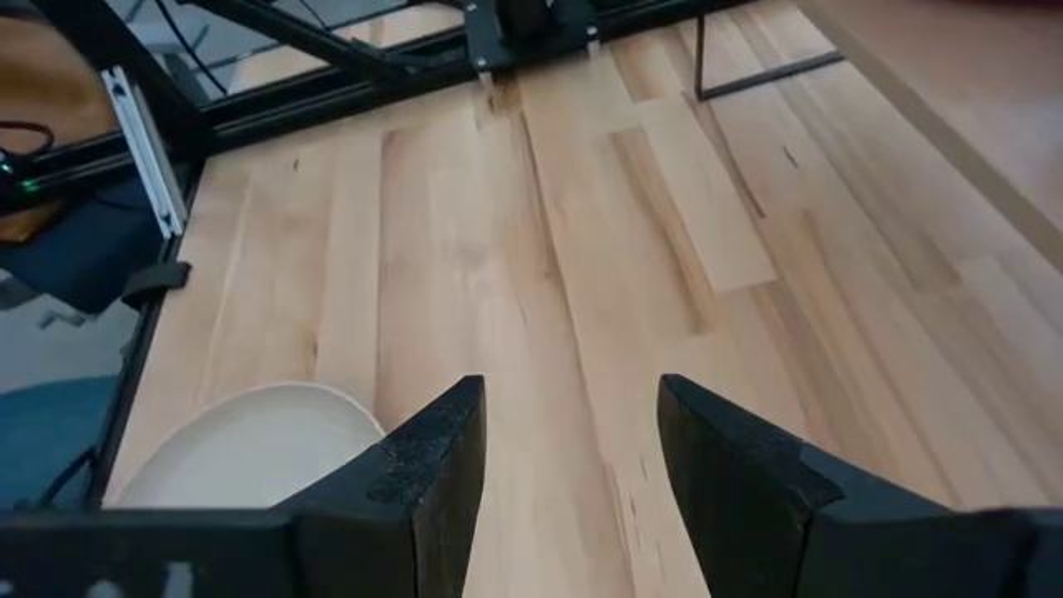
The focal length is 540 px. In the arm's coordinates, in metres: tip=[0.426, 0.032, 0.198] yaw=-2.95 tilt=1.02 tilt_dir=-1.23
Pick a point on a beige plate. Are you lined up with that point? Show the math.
Beige plate: at (249, 441)
Going straight down, the gripper lands at: (639, 578)
Offset right in the image ~ -0.248 m
Offset up in the image ~ 0.089 m
Image right, in the arm's axes = (cos(yaw), sin(yaw)) = (cos(-2.95), sin(-2.95)) = (-0.982, -0.190)
Image up, in the arm's axes = (-sin(yaw), cos(yaw)) = (0.190, -0.982)
Move = offset right * image right + offset up * image up = -0.248 * (-0.982, -0.190) + 0.089 * (0.190, -0.982) = (0.260, -0.040) m
Target = tip + move = (0.426, 0.032) + (0.260, -0.040) = (0.686, -0.008) m
Distance to move = sqrt(0.260**2 + (-0.040)**2) = 0.263 m
Lined up (within 0.02 m)? 0.263 >= 0.02, so no
